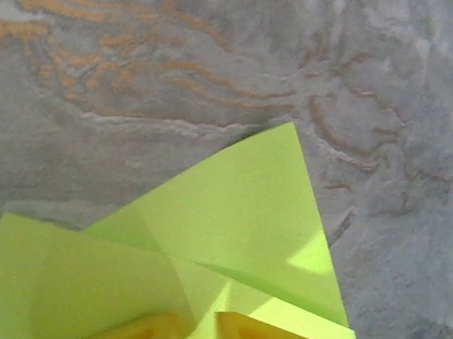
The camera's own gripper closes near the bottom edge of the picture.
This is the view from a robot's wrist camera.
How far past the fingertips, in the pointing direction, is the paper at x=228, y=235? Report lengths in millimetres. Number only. 12
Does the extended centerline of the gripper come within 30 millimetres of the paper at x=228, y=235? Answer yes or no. Yes
